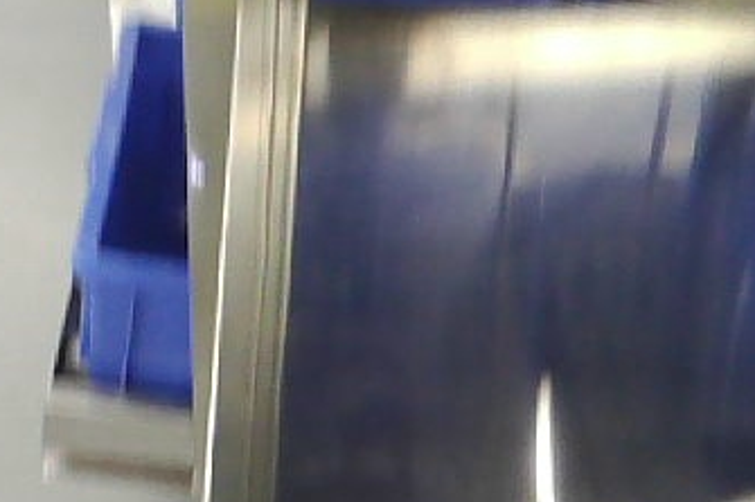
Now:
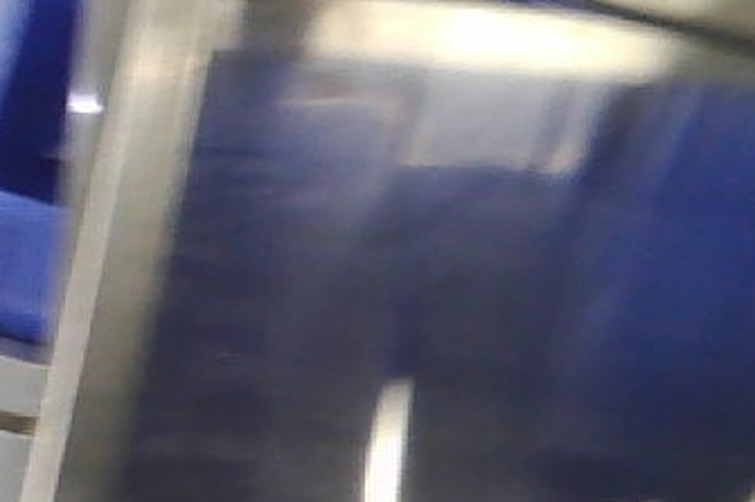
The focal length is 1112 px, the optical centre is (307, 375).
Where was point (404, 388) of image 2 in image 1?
[548, 387]
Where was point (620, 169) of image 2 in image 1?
[736, 153]
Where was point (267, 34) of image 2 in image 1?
[364, 77]
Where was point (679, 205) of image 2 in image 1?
out of view
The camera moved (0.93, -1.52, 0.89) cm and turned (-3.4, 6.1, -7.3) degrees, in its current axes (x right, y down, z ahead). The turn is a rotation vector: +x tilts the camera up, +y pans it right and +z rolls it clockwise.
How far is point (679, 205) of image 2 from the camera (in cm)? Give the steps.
In image 1: out of view, so can't triangulate
Depth by eye ≈ 49.9 cm
